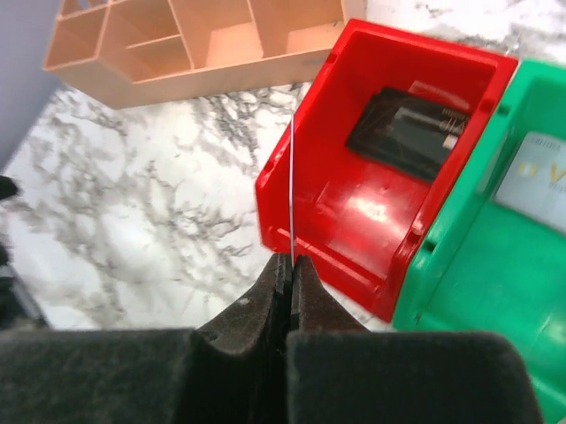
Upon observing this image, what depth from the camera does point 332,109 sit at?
0.289 meters

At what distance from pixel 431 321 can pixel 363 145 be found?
15.2cm

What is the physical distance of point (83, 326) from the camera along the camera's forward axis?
1.401 ft

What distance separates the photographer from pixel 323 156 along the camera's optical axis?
12.13 inches

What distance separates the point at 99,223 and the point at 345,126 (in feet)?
1.017

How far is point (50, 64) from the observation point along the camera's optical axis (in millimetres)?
428

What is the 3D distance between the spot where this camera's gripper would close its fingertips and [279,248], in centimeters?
15.1

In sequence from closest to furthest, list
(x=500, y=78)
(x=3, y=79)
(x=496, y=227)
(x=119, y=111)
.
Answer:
(x=500, y=78), (x=496, y=227), (x=119, y=111), (x=3, y=79)

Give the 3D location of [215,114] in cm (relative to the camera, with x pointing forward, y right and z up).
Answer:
(41.6, -7.2, 10.4)

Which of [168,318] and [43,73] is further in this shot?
[43,73]

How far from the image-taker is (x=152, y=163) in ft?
1.443

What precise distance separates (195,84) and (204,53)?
1.29 inches

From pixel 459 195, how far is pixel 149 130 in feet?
1.194

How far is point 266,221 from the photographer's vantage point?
0.954 feet

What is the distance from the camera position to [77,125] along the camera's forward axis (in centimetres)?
52.3

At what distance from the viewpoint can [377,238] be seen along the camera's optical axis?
0.301m

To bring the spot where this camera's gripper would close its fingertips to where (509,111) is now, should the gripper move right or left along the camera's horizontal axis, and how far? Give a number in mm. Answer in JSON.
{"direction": "right", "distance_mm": 125}

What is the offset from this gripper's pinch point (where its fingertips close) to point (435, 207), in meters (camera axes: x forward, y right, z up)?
(0.065, 0.082, 0.022)

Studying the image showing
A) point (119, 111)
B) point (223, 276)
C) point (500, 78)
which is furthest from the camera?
point (119, 111)

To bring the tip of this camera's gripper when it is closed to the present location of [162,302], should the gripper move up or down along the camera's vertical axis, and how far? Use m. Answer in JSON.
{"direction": "down", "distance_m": 0.070}

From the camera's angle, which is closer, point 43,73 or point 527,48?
point 527,48

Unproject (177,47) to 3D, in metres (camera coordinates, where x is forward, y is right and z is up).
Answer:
(0.395, -0.106, 0.167)

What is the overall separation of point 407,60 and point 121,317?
361 mm

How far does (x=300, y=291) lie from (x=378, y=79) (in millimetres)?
254

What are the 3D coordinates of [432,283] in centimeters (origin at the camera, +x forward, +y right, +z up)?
(24.0, 9.6, -4.6)

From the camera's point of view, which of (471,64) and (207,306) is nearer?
(471,64)

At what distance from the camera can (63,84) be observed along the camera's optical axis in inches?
22.21
